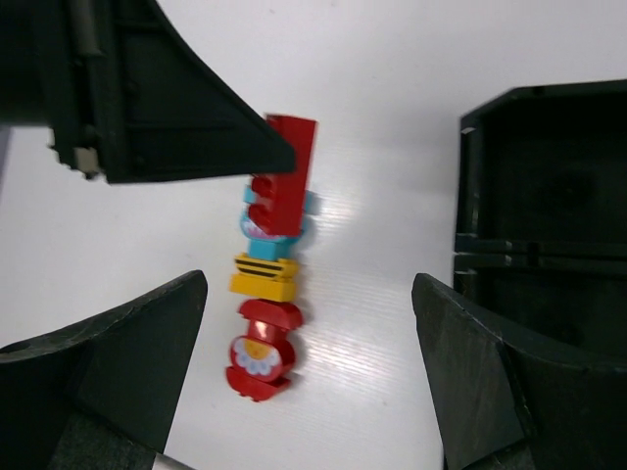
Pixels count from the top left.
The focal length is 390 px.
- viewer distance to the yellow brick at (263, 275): 396 millimeters
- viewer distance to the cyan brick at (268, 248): 396 millimeters
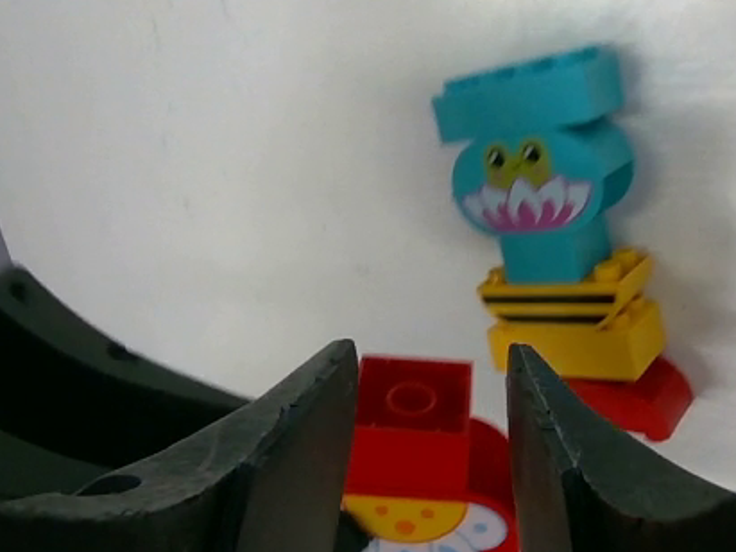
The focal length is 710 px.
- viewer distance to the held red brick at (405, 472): 179 millimeters
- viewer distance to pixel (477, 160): 261 millimeters
